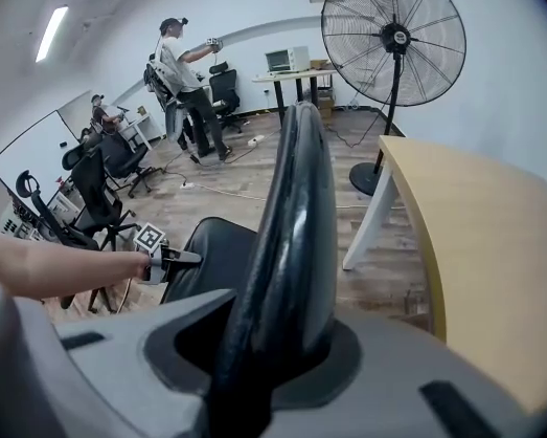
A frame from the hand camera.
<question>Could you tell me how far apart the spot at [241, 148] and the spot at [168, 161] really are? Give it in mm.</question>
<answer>Between the spot at [241, 148] and the spot at [168, 161], the distance is 1360 mm.</answer>
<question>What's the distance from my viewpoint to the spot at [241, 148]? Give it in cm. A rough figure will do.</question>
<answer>From the lens, the spot at [241, 148] is about 199 cm away.</answer>
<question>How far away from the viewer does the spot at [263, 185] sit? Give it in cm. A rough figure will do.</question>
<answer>The camera sees the spot at [263, 185] at a depth of 147 cm.</answer>
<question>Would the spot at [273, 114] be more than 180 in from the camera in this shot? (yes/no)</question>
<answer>No.</answer>
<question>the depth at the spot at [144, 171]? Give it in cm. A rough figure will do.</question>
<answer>The camera sees the spot at [144, 171] at a depth of 200 cm.</answer>
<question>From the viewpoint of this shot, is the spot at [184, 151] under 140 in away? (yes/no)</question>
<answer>Yes.</answer>
